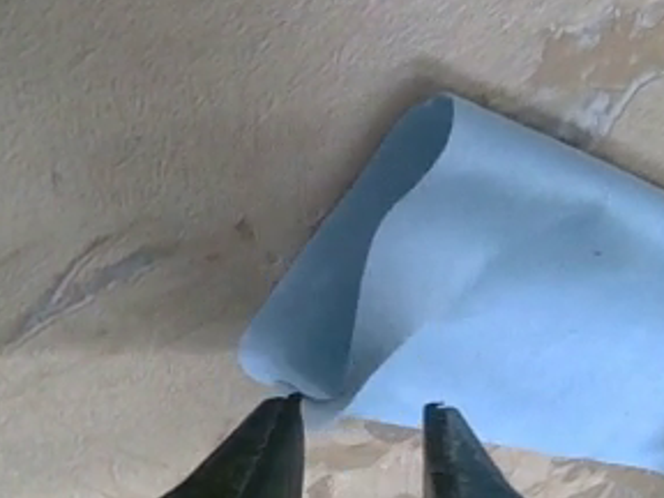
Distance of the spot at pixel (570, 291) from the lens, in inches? 6.3 in
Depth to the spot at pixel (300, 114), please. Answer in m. 0.132 m
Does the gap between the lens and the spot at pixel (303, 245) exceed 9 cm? Yes
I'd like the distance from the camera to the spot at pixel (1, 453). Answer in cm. 16.6 cm
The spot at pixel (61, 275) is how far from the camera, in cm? 14.2 cm
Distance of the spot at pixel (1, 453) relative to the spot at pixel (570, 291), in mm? 97 mm
